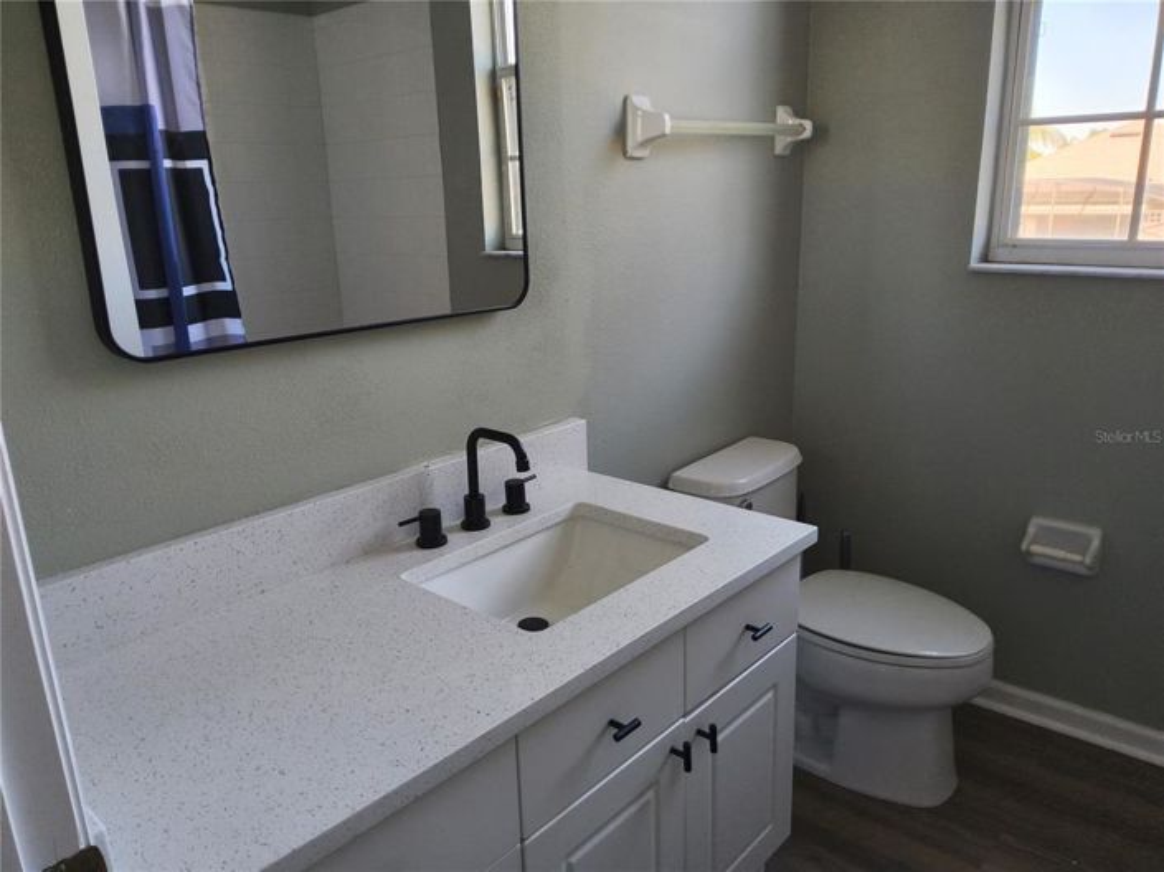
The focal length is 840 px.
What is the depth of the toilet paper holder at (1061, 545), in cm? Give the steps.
Opposite edges: (1023, 536), (1100, 553)
True span ≈ 19.3 cm
Span in the image = √((1100 − 1023)² + (553 − 536)²) = 79 px
Depth = focal length × true span ÷ span in the image = 840 × 19.3 ÷ 79 = 205.2 cm
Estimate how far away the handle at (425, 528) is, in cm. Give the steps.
Opposite edges: (397, 526), (443, 526)
True span ≈ 7.7 cm
Span in the image = 443 − 397 = 46 px
Depth = focal length × true span ÷ span in the image = 840 × 7.7 ÷ 46 = 140.6 cm
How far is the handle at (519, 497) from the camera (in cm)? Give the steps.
Opposite edges: (520, 476), (514, 516)
True span ≈ 7.7 cm
Span in the image = √((520 − 514)² + (516 − 476)²) = 40 px
Depth = focal length × true span ÷ span in the image = 840 × 7.7 ÷ 40 = 161.7 cm
